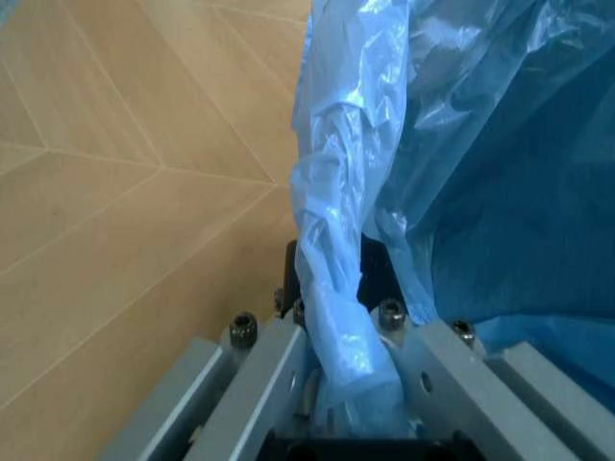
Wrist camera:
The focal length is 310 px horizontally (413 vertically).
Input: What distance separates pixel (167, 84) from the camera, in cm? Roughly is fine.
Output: Roughly 64 centimetres
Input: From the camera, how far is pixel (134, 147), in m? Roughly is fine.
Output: Roughly 0.57 metres
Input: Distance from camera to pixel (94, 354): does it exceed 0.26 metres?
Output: Yes
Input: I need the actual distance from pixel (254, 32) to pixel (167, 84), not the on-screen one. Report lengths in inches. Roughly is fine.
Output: Roughly 9 inches
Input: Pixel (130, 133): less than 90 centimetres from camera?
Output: Yes
